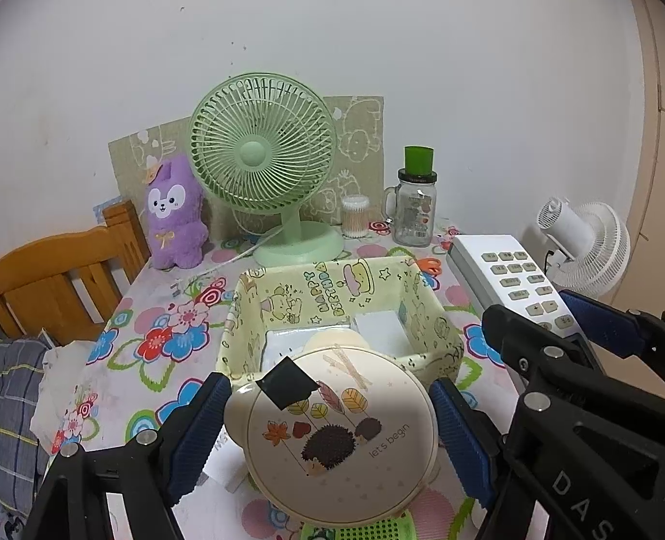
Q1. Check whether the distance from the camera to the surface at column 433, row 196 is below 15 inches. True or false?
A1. false

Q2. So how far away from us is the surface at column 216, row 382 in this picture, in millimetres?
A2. About 99 millimetres from the camera.

